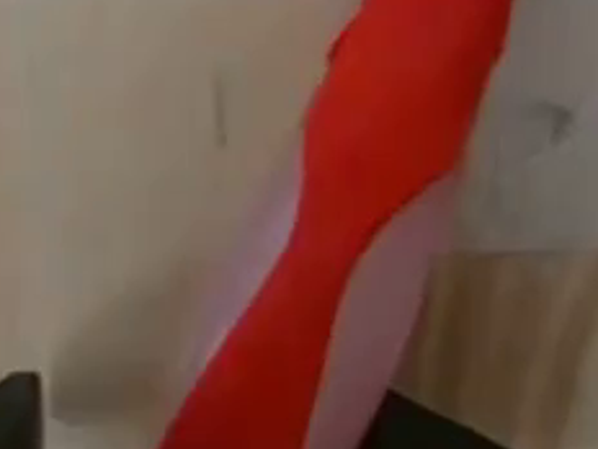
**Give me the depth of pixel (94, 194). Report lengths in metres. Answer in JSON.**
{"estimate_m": 0.092}

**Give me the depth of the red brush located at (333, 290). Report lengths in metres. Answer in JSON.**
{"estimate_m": 0.081}

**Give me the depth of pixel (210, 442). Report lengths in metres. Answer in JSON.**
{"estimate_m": 0.083}

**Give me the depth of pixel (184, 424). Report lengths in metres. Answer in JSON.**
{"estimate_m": 0.085}

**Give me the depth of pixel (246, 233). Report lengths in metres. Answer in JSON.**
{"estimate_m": 0.094}

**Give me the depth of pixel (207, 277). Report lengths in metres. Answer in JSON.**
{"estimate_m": 0.095}

